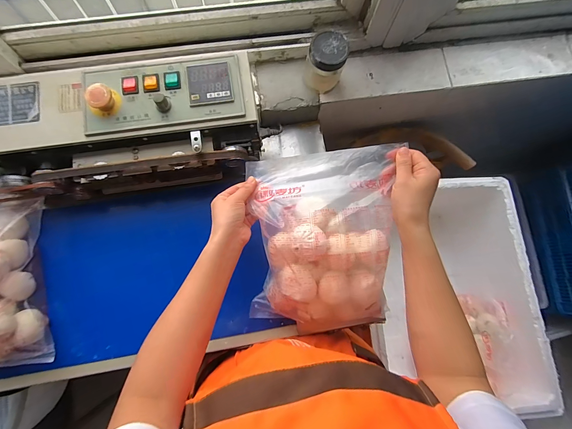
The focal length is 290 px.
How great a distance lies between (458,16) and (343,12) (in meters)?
0.260

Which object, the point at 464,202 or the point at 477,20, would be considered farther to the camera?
the point at 464,202

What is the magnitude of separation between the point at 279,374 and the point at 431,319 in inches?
8.89

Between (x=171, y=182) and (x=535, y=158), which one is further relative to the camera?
(x=535, y=158)

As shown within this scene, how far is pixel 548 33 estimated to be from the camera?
72.1 cm

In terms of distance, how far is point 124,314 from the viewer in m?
0.580

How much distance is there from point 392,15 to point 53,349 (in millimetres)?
886

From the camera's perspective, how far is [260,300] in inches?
19.21

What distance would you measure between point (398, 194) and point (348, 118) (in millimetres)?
436

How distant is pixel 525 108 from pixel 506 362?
0.938 meters

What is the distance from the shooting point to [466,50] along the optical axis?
0.724 meters

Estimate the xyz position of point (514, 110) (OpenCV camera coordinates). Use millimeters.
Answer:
(884, -404, 1157)

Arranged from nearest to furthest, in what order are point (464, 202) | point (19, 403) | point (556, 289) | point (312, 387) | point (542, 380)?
point (312, 387)
point (19, 403)
point (542, 380)
point (464, 202)
point (556, 289)

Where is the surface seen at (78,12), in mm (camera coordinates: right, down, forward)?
(-416, -406, 560)

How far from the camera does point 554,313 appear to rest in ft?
3.976

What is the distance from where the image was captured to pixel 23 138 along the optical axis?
0.424m

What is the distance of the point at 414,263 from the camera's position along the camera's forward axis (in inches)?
15.73

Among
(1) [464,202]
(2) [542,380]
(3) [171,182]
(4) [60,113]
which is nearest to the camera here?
(4) [60,113]

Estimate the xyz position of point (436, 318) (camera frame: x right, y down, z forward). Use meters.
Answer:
(0.193, 0.134, 0.379)

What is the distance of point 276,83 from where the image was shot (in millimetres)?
681

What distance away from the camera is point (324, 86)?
2.161 ft

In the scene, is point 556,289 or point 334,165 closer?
point 334,165

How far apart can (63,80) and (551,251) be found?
1.623m
